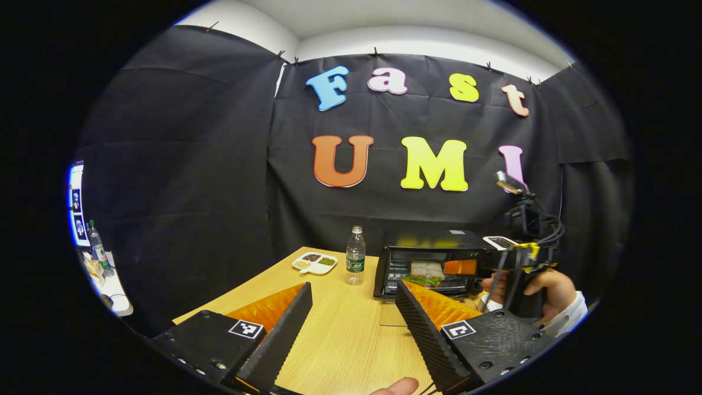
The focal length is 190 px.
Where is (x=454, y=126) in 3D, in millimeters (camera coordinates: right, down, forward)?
(526, -419, 805)

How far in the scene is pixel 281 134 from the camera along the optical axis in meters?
0.90

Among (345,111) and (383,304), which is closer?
(383,304)

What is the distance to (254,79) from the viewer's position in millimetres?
693

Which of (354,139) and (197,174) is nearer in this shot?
(197,174)

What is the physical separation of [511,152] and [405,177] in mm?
619

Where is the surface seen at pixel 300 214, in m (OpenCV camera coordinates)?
(-0.254, 0.096, 0.930)

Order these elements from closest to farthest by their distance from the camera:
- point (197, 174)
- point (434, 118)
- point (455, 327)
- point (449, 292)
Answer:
point (455, 327)
point (449, 292)
point (197, 174)
point (434, 118)

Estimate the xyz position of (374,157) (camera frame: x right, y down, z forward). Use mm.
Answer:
(110, -216, 875)

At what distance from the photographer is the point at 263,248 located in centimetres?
87.7

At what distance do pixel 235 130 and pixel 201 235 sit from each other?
539 mm

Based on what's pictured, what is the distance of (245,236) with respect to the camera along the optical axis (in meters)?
0.79

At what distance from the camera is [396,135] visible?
86.2 centimetres

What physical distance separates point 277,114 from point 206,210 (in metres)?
0.66

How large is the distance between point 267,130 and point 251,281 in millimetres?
790

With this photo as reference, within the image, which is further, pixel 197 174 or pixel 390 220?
pixel 390 220

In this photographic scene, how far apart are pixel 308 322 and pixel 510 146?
3.869 ft

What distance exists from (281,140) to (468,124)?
0.98 metres

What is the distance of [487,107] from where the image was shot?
0.73 m

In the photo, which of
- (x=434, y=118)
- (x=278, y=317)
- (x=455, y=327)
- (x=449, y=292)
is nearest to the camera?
(x=455, y=327)

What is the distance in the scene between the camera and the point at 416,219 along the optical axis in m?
0.83

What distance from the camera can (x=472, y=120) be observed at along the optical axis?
2.554 ft

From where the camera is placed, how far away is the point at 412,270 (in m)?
0.48
